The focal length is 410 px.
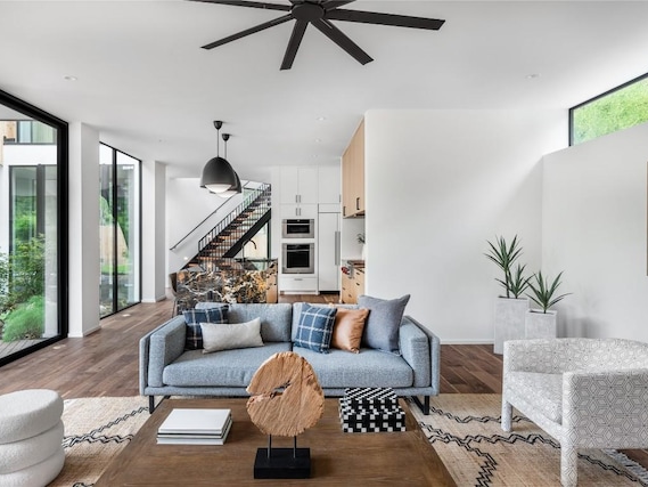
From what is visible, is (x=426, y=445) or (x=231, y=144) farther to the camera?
(x=231, y=144)

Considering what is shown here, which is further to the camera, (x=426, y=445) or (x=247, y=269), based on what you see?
(x=247, y=269)

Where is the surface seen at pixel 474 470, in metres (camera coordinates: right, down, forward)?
(0.81, 1.23, 2.25)

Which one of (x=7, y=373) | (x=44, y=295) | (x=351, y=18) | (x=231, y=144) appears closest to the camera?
(x=351, y=18)

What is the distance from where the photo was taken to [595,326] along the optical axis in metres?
4.07

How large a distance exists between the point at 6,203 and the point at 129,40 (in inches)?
93.7

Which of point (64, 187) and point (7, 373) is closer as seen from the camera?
point (7, 373)

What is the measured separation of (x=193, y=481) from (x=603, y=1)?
11.4ft

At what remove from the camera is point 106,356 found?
4321 mm

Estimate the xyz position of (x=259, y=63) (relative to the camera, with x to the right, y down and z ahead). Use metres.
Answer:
(-0.55, -1.53, 3.49)

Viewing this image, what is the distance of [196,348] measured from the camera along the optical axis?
3.16 m

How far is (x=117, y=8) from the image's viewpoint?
2598 millimetres

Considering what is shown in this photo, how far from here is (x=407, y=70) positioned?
3667 mm

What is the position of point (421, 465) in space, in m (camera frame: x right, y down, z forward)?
(0.38, 0.87, 1.62)

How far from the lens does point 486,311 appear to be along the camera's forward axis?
4.88 metres

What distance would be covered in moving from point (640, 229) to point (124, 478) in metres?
4.06

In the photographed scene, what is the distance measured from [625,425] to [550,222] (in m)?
3.07

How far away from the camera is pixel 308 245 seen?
8573 millimetres

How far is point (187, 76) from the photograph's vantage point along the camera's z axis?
375 centimetres

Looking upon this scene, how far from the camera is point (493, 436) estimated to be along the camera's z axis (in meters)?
2.64

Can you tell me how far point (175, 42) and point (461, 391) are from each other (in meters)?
3.55

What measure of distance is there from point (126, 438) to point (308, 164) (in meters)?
6.58

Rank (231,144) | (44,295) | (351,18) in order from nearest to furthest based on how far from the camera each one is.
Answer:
(351,18) < (44,295) < (231,144)
